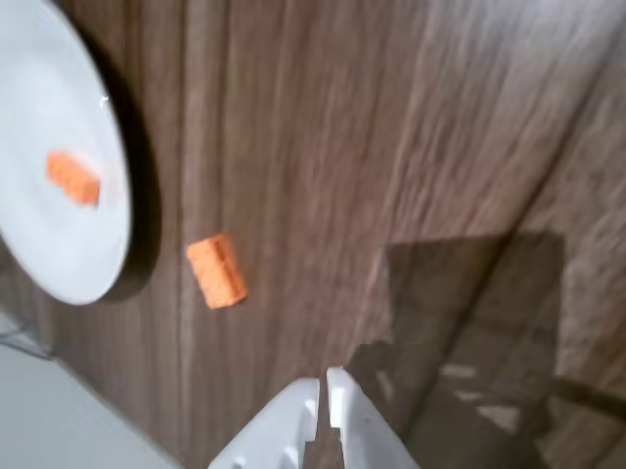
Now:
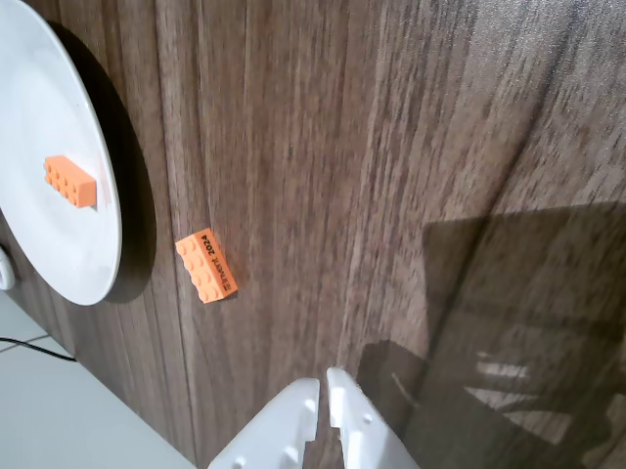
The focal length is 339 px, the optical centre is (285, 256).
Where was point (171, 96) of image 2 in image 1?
[194, 104]
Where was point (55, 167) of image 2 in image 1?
[58, 162]
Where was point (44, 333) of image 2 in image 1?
[17, 329]
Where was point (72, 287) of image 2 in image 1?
[64, 285]
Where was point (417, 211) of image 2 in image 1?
[439, 234]
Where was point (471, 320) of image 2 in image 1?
[481, 337]
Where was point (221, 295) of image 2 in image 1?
[229, 301]
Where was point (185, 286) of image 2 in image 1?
[188, 290]
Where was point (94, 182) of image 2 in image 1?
[99, 180]
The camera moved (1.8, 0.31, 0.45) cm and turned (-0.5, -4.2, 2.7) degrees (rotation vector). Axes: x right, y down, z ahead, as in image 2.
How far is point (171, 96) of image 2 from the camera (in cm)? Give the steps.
Same point in image 1: (194, 104)
Lens distortion: small
Corrected for the turn = (194, 104) rotated by (0.5, 4.2, -2.7) degrees = (213, 107)
Disparity in x = 213 - 171 = 42 px
Pixels from centre = 213 - 285 = -72 px
Depth = (focal length * move right - pixels from centre * move ahead) / disparity = (339 * 1.8 - (-72) * 0.45) / 42 = (610.2 - (-32.4)) / 42 = 642.6 / 42 = 15.3 cm
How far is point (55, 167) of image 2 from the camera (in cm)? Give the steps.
Same point in image 1: (58, 162)
Lens distortion: small
Corrected for the turn = (58, 162) rotated by (0.5, 4.2, -2.7) degrees = (88, 173)
Disparity in x = 88 - 55 = 33 px
Pixels from centre = 88 - 285 = -197 px
Depth = (focal length * move right - pixels from centre * move ahead) / disparity = (339 * 1.8 - (-197) * 0.45) / 33 = (610.2 - (-88.65)) / 33 = 698.85 / 33 = 21.2 cm
